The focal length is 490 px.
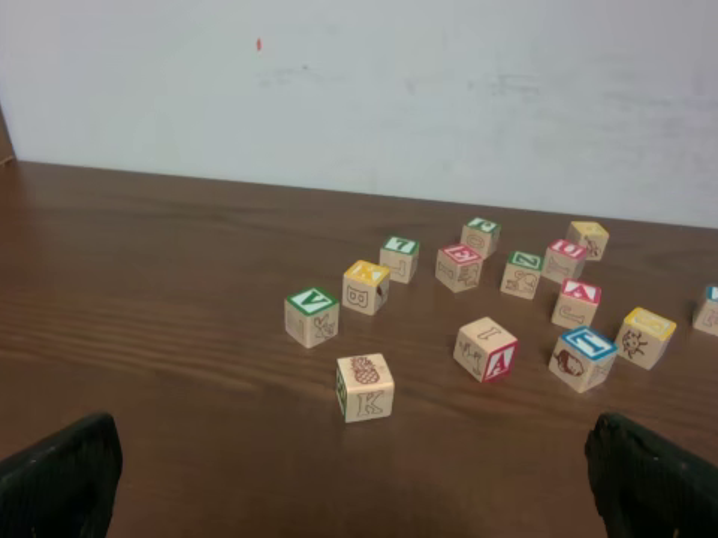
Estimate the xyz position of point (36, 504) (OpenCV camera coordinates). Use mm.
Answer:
(-48, 35, 71)

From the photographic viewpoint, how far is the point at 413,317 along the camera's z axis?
405 millimetres

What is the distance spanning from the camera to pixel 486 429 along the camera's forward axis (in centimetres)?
30.9

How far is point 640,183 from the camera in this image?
0.585 meters

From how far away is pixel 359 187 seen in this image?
62.9 cm

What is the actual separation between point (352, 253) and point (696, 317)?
0.308 meters

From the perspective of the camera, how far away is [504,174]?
598 mm

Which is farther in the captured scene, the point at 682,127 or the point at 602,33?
the point at 682,127

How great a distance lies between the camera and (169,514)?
24.7 centimetres

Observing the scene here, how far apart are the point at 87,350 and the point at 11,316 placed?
0.083 metres

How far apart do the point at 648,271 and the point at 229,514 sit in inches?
17.98

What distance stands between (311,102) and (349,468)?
439 mm

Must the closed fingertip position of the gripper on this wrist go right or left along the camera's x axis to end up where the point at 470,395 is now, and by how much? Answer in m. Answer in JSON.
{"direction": "right", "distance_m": 0.079}

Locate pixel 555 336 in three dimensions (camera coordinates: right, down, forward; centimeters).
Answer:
(15.9, 5.5, 39.5)

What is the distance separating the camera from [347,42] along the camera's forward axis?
54.2cm

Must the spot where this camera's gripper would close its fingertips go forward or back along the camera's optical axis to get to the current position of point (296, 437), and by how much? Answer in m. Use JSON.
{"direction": "forward", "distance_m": 0.200}

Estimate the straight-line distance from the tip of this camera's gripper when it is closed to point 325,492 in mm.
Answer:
192

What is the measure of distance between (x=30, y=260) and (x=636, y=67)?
2.111ft

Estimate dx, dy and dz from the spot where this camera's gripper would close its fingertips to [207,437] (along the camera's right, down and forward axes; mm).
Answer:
(-89, 68, 195)

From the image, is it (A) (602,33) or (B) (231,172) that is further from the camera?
(B) (231,172)

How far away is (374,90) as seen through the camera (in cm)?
56.5

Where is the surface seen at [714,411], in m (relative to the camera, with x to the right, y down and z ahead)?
(0.245, 0.098, 0.336)

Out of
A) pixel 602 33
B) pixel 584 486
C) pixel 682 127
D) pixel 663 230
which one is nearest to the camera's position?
pixel 584 486

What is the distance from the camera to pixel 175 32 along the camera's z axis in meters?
0.557

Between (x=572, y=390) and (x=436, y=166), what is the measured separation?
13.39 inches

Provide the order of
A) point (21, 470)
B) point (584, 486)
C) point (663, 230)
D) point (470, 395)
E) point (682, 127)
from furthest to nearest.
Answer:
point (663, 230) → point (682, 127) → point (470, 395) → point (584, 486) → point (21, 470)

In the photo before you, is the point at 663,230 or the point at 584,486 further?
the point at 663,230
